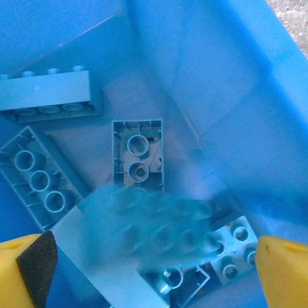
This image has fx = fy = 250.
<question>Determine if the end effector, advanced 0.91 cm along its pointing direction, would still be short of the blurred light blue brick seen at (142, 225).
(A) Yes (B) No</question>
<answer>A</answer>
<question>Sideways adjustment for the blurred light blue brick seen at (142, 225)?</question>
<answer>0.5 cm left</answer>
